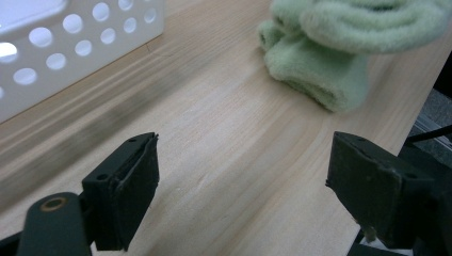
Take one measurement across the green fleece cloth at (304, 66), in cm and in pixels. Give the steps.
Physical span ~ 7.4 cm
Endpoints: (265, 52), (367, 90)
Span in the image = sqrt((367 - 265)**2 + (90 - 52)**2) = 109 px
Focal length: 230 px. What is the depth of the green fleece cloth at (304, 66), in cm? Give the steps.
Distance from the camera = focal length * physical span / span in the image = 230 * 7.4 / 109 = 15.6 cm
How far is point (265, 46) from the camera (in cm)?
17.4
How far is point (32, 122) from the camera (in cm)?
12.2
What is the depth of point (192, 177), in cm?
12.4
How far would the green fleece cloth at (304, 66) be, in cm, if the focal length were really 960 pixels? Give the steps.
Distance from the camera = focal length * physical span / span in the image = 960 * 7.4 / 109 = 65.2 cm
